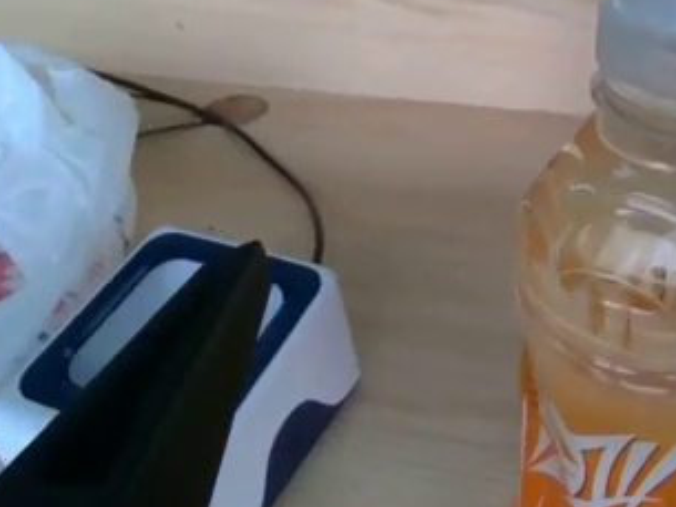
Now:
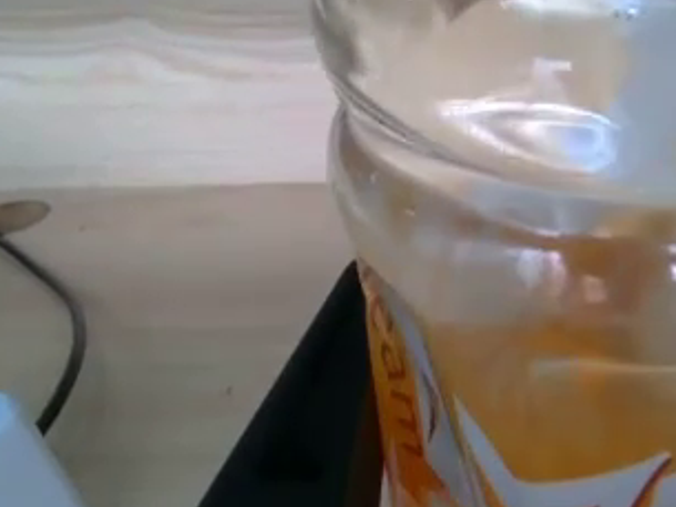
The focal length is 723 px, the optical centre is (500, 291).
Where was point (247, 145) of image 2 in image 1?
[431, 69]
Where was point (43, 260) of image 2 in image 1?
[274, 152]
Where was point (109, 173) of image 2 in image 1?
[315, 79]
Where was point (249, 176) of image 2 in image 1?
[429, 95]
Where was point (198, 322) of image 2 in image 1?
[398, 220]
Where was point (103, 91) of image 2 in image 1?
[321, 12]
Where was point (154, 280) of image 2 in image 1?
[360, 180]
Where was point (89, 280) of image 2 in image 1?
[311, 174]
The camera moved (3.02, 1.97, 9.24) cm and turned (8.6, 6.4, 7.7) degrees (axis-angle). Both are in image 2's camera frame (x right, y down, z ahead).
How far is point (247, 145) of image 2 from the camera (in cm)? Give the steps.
Match in image 1: (431, 69)
Lens distortion: small
Without the rotation = (431, 69) rotated by (-8.6, -6.4, -7.7) degrees = (330, 196)
Shift in x = 330 − 247 = 83 px
Pixels from centre = 330 − 500 = -170 px
Depth = (focal length × move right − pixels from centre × move ahead) / shift = (723 × 3.02 − (-170) × 9.24) / 83 = (2183.46 − (-1570.8)) / 83 = 3754.26 / 83 = 45.2 cm
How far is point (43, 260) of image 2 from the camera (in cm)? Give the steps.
Match in image 1: (274, 152)
Lens distortion: small
Without the rotation = (274, 152) rotated by (-8.6, -6.4, -7.7) degrees = (176, 296)
Shift in x = 176 − 43 = 133 px
Pixels from centre = 176 − 500 = -324 px
Depth = (focal length × move right − pixels from centre × move ahead) / shift = (723 × 3.02 − (-324) × 9.24) / 133 = (2183.46 − (-2993.76)) / 133 = 5177.22 / 133 = 38.9 cm
